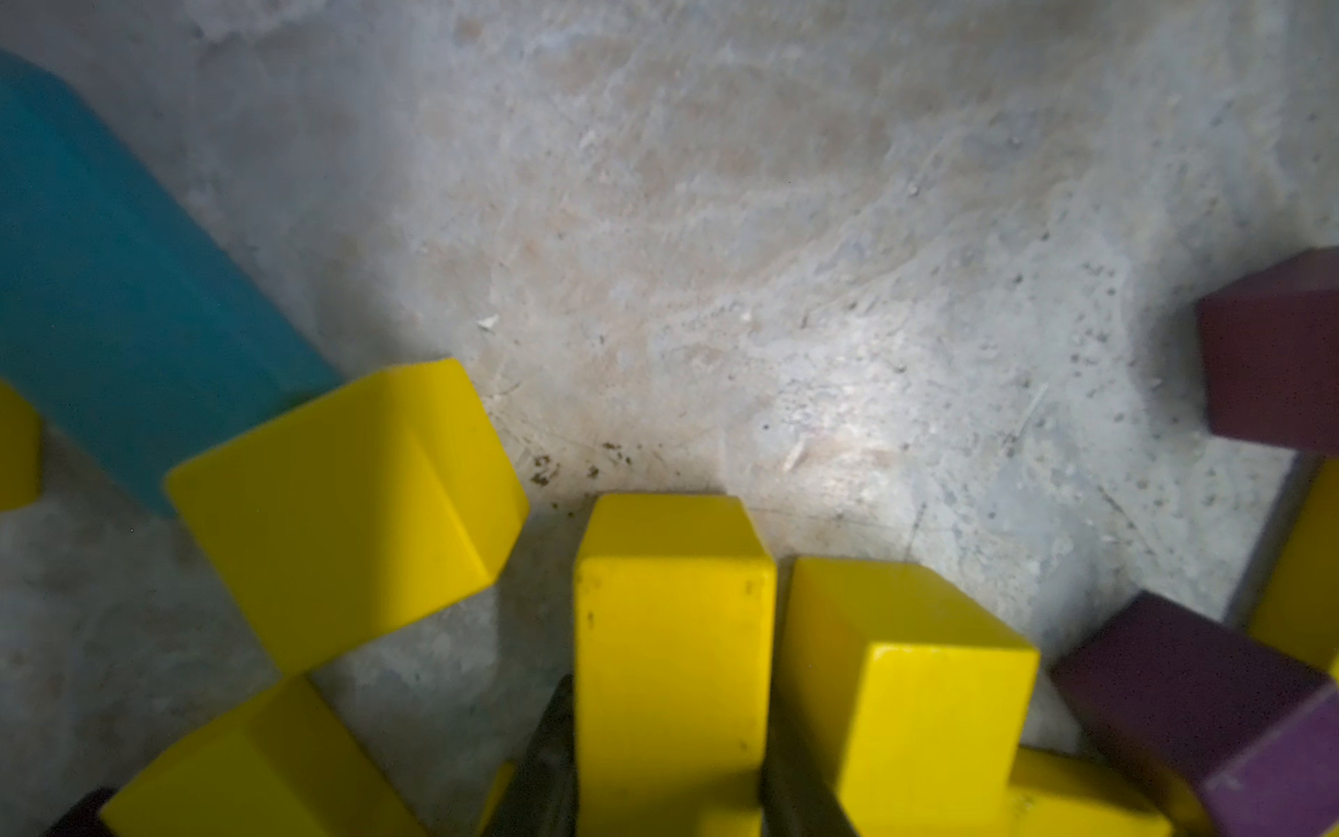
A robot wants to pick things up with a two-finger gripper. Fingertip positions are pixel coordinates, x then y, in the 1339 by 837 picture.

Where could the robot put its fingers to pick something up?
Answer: [[358, 242], [428, 686]]

